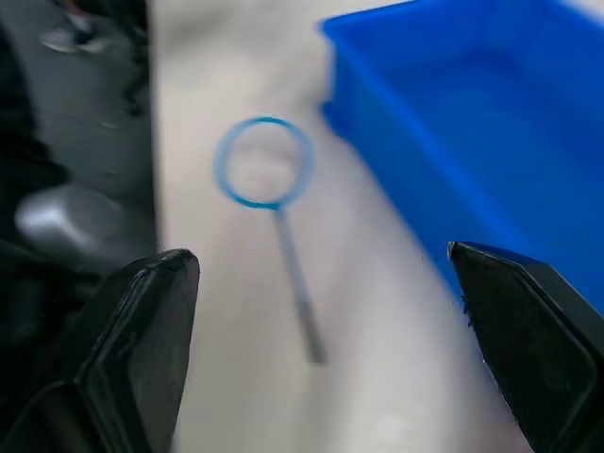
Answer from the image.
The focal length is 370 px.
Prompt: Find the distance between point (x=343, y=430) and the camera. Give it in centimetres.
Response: It's about 19.2 centimetres away.

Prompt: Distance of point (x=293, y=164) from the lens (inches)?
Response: Somewhere near 11.4 inches.

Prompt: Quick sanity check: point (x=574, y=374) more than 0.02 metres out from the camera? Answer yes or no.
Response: yes

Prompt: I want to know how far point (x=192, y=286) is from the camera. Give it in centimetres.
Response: Around 9.2 centimetres.

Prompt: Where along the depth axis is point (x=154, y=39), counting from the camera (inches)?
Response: Estimated at 16.6 inches.

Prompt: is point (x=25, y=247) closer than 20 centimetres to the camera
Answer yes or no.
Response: no

